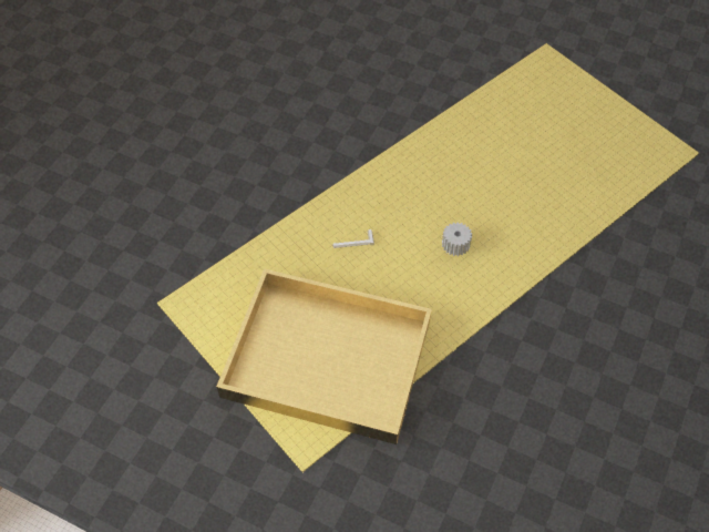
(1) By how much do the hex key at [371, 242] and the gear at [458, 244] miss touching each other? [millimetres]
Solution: 67
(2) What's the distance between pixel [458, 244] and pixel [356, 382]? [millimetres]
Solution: 173
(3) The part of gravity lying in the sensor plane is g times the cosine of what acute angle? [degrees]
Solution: 57
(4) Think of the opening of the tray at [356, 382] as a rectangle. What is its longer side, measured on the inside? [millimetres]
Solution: 155
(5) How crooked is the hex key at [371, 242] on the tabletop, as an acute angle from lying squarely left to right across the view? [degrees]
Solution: 7
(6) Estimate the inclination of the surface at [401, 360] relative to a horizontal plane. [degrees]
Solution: 0
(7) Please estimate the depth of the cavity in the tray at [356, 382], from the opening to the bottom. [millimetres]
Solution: 19
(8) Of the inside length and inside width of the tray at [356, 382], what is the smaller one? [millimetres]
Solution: 120
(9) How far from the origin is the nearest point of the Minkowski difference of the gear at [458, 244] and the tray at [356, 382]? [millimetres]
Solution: 79
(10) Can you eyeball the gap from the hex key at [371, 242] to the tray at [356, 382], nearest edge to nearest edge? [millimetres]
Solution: 54
